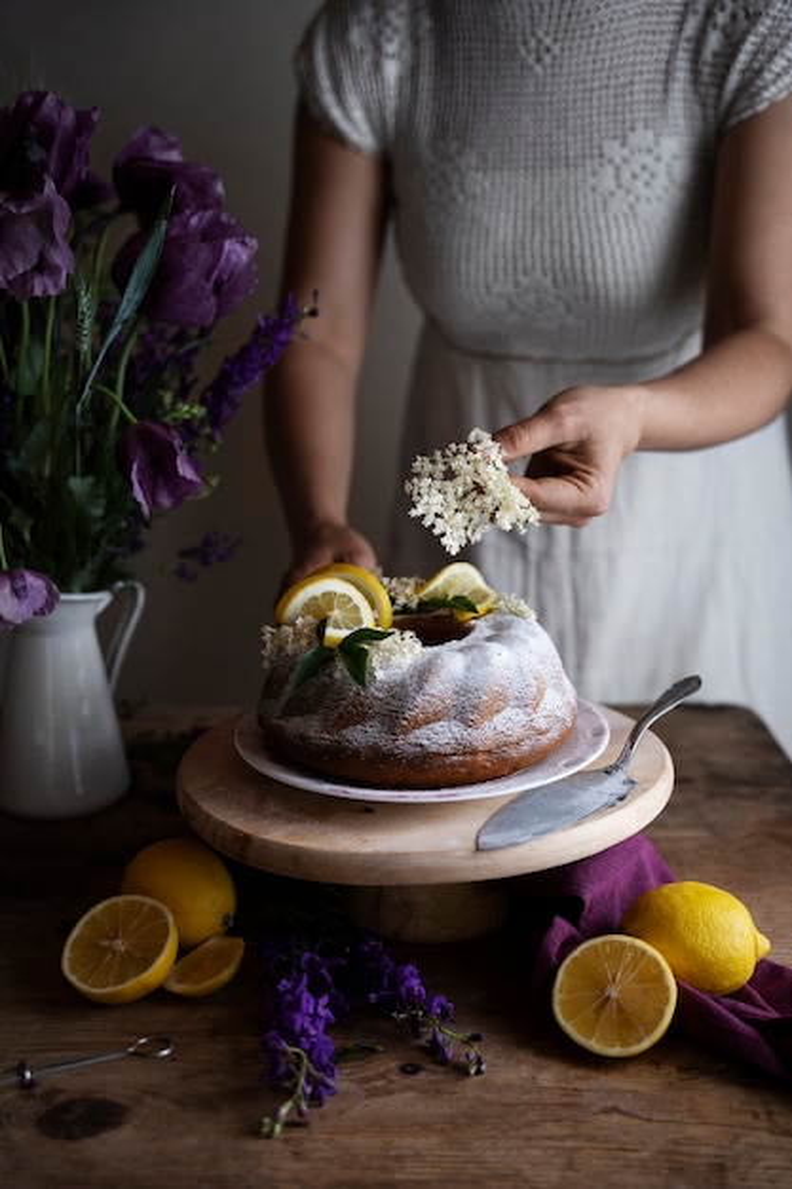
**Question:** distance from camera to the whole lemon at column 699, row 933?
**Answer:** That's 1.055 m.

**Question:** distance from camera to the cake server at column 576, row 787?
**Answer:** That's 1.126 m.

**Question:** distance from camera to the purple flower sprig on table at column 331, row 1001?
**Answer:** That's 1.063 m.

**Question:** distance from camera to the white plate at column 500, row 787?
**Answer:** That's 1.117 m.

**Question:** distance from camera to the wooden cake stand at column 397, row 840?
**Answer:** That's 1.078 m.

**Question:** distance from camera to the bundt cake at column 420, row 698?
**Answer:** That's 1.127 m.

